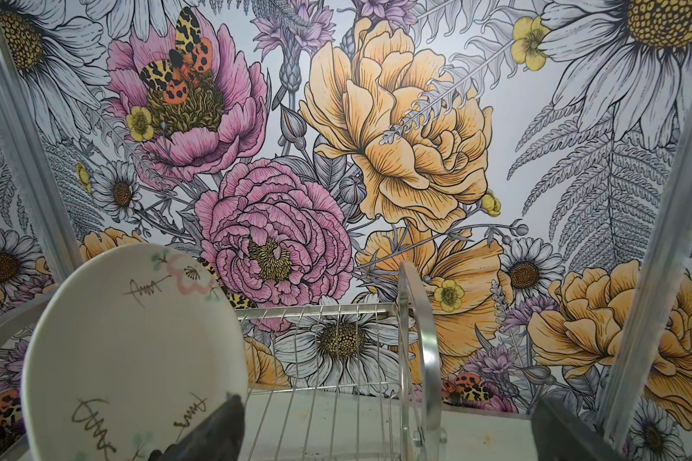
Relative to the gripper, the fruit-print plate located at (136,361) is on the left.
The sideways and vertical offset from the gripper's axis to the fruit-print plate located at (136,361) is 19 centimeters left and 8 centimeters down.
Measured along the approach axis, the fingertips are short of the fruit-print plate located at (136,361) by 10 centimeters.
